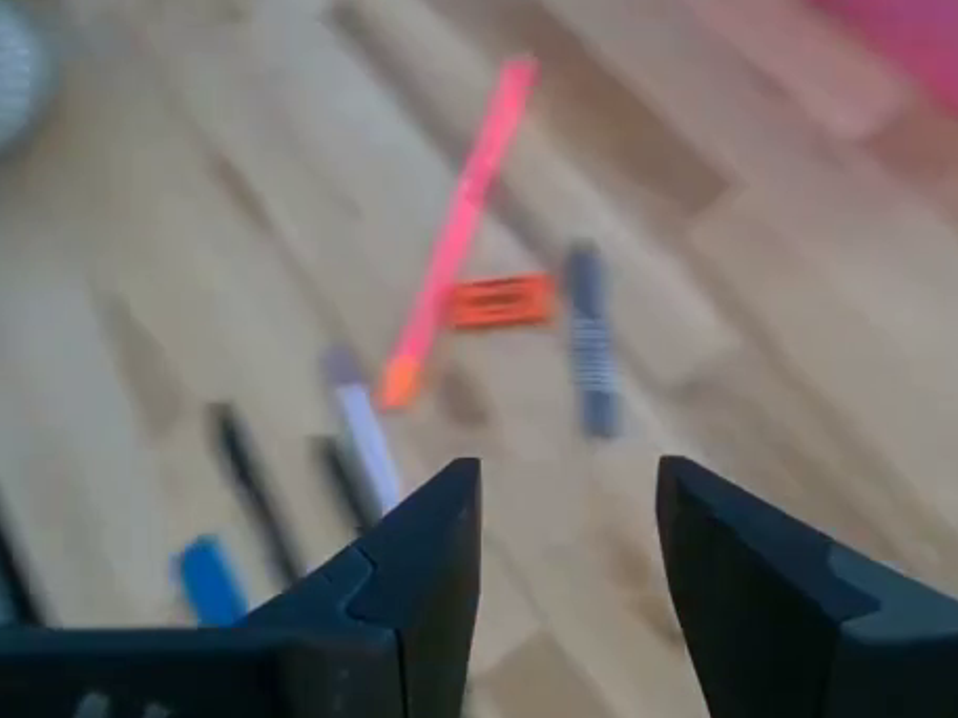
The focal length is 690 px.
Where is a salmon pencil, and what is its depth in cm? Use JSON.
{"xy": [454, 229], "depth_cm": 32.6}
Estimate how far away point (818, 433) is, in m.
0.27
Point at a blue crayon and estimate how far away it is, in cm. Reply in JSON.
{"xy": [593, 368], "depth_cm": 29.7}
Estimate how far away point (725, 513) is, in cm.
8.4
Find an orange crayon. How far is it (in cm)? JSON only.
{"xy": [498, 305], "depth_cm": 30.9}
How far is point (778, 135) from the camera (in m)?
0.29
